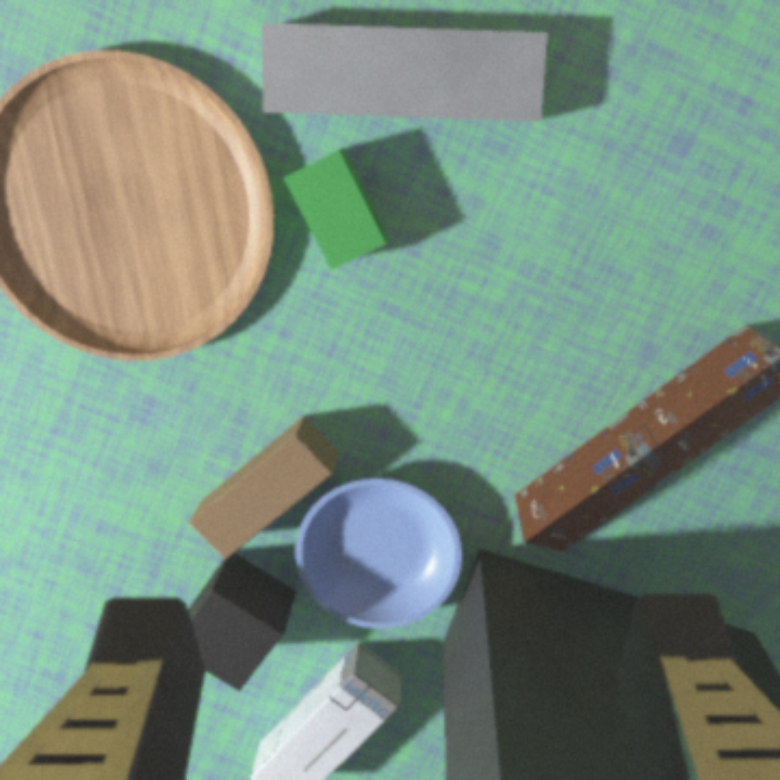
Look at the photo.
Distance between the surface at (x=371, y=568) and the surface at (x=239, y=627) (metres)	0.072
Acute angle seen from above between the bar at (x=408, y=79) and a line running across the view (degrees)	1
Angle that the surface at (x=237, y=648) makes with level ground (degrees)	0
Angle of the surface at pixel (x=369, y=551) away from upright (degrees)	90
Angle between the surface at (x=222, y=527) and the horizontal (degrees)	0
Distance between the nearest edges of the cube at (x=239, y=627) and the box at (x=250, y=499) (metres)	0.009
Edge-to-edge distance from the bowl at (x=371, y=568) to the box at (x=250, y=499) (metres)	0.008
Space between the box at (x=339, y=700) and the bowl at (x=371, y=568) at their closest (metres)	0.020
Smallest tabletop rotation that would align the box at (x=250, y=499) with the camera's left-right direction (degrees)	41
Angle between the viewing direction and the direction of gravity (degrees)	18
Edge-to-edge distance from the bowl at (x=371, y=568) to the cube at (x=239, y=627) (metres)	0.012
